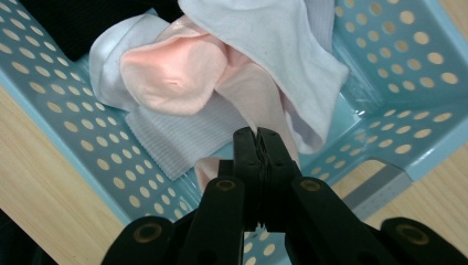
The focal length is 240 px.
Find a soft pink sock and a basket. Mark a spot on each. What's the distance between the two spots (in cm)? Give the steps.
Soft pink sock: pixel (171, 69), depth ≈ 17.3 cm
Basket: pixel (400, 124), depth ≈ 17.0 cm
Difference across the image ≈ 16.9 cm
Depth difference = 17.3 - 17.0 = 0.3 cm
Total distance = sqrt(difference across the image^2 + depth difference^2) = sqrt(16.9^2 + 0.3^2) = 16.9 cm
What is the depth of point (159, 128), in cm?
20.1
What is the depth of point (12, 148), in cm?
21.6
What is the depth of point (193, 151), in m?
0.208
